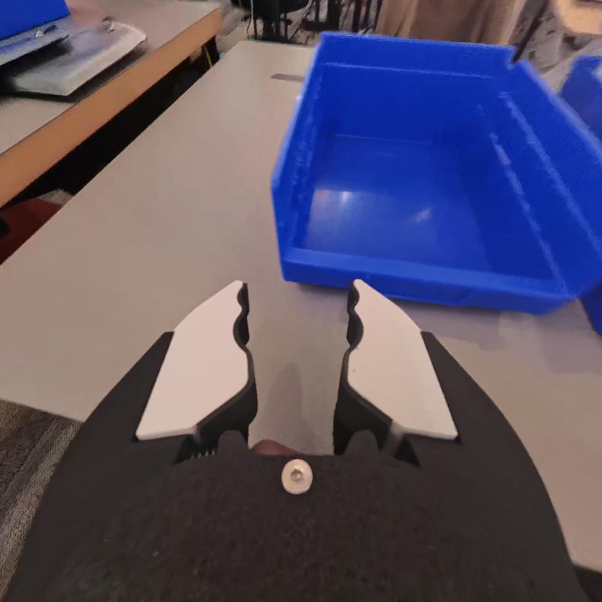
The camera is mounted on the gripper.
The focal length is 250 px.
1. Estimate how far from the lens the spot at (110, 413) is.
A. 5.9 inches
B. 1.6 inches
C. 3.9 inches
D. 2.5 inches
D.
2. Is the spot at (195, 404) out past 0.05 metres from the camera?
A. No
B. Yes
B.
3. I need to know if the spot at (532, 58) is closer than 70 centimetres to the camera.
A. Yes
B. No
B.
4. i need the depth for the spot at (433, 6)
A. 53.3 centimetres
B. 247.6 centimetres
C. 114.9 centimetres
C.
